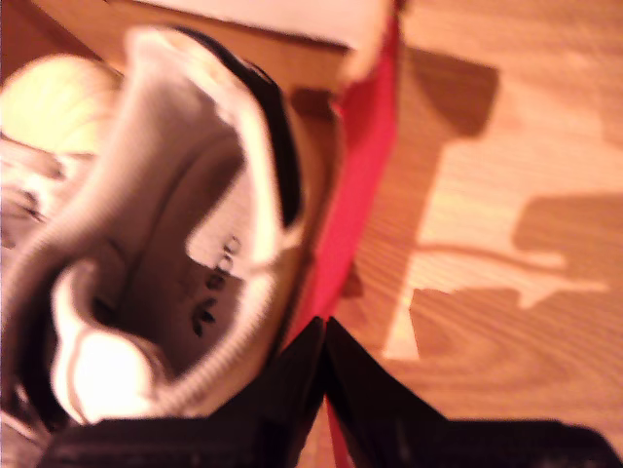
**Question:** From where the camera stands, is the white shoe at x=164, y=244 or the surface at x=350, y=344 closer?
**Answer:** The surface at x=350, y=344.

